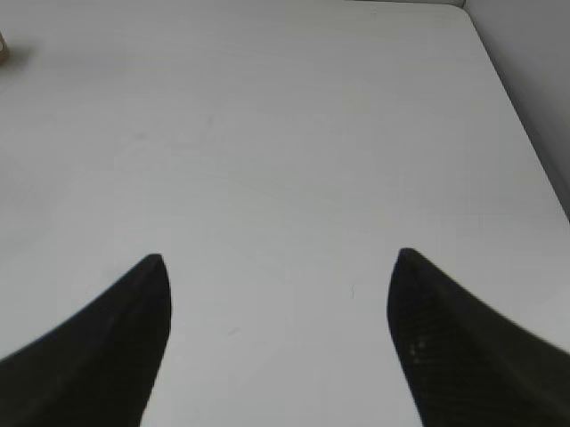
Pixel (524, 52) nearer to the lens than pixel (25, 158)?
No.
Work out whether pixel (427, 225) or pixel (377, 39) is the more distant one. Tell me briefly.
Pixel (377, 39) is more distant.
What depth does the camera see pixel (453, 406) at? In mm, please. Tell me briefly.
About 86 mm from the camera.
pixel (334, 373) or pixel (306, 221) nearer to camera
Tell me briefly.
Pixel (334, 373) is closest.
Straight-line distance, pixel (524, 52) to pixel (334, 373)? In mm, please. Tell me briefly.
About 437 mm.
